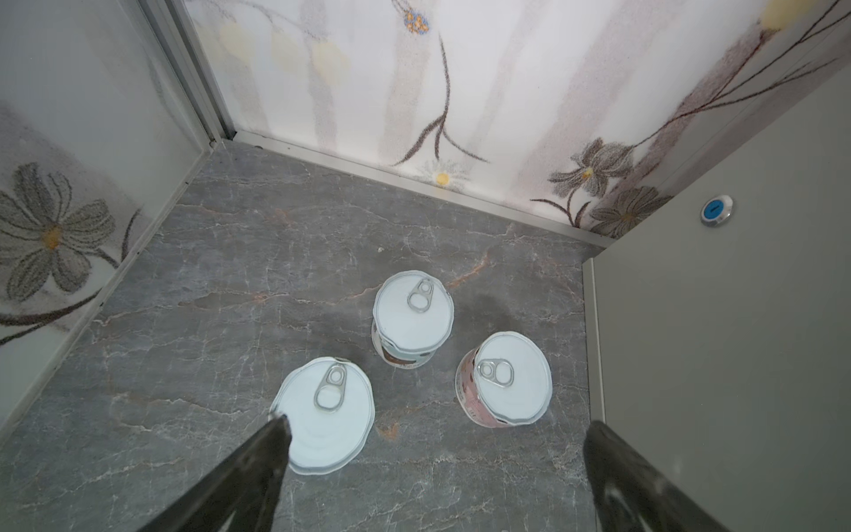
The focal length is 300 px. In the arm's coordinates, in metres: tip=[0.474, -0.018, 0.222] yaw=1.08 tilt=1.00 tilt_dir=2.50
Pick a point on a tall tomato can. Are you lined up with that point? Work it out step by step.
Tall tomato can: pixel (412, 309)
Spot straight below the gripper: (378, 440)
Error right in the image ≈ 0.018 m
Error up in the image ≈ 0.097 m
Image right, in the arm's axes = (cos(yaw), sin(yaw)) = (cos(1.08), sin(1.08)) = (0.471, 0.882)
Image up, in the arm's axes = (-sin(yaw), cos(yaw)) = (-0.882, 0.471)
Move = error right × image right + error up × image up = 0.018 × (0.471, 0.882) + 0.097 × (-0.882, 0.471) = (-0.077, 0.062) m
Target = tip + move = (0.474, -0.018) + (-0.077, 0.062) = (0.397, 0.044) m
Distance to move = √((-0.077)² + 0.062²) = 0.099 m
Lined up (within 0.02 m)? 0.099 ≥ 0.02, so no
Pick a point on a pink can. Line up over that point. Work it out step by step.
Pink can: pixel (503, 377)
Spot straight below the gripper: (378, 440)
Error right in the image ≈ 0.101 m
Error up in the image ≈ 0.044 m
Image right, in the arm's axes = (cos(yaw), sin(yaw)) = (cos(1.08), sin(1.08)) = (0.471, 0.882)
Image up, in the arm's axes = (-sin(yaw), cos(yaw)) = (-0.882, 0.471)
Move = error right × image right + error up × image up = 0.101 × (0.471, 0.882) + 0.044 × (-0.882, 0.471) = (0.009, 0.110) m
Target = tip + move = (0.474, -0.018) + (0.009, 0.110) = (0.483, 0.092) m
Distance to move = √(0.009² + 0.110²) = 0.110 m
Already lined up (within 0.02 m)? 0.110 ≥ 0.02, so no
